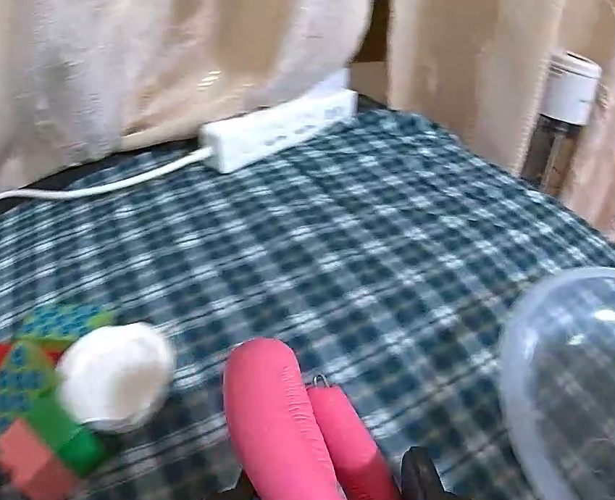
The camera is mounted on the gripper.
what depth is the patterned teal box at (15,381) at
Tell me briefly.

Estimated at 7.1 in.

From the camera, how far is the checked tablecloth at (374,285)? Tell me briefly.

It's roughly 11.2 in from the lens.

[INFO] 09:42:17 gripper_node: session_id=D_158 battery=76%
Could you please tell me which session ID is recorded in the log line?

D_158

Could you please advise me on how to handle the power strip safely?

Please keep it dry and move it by its body rather than pulling on the cord.

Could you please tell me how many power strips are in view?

There is one power strip in view.

How far are the spot at (312,473) and the green block at (73,439) from each other? Tell me briefly.

Roughly 5.4 in in a straight line.

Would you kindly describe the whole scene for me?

A surface covered with a checked cloth has colourful blocks and a round white object on the left, and a clear plastic container on the right. A white power strip with a cord lies at the back, in front of pale curtains. Two pink gripper fingers reach in from the bottom edge.

